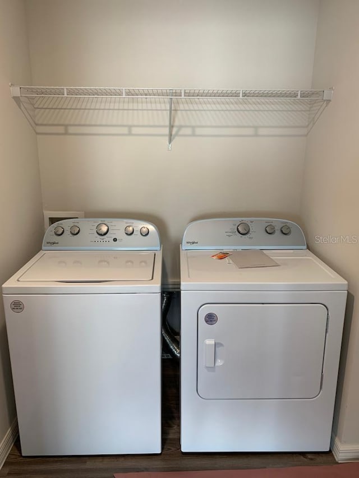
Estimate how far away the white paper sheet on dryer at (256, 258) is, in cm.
180.0
